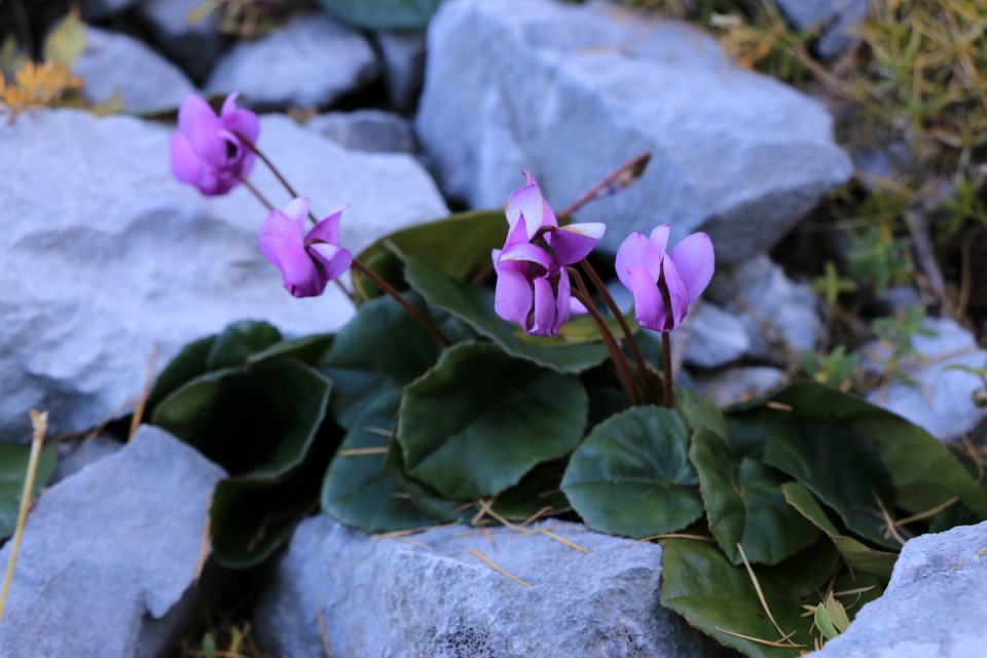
- How far apart are the dried pine needle at [498, 568] and the limestone rock at [298, 65] in real space, point to point?
- about 24.1 cm
- Order the dark green leaf at [497, 326] and the limestone rock at [298, 65] by distance to the camera: which is closest?
- the dark green leaf
- Estimate the camera's range to the dried pine needle at [498, 568].
- about 27.8 cm
- will need to grip the dried pine needle at [498, 568], how wide is it
- about 0.1 cm
- What's the grasp width for the heart-shaped leaf at [486, 421]?
- about 4.0 cm
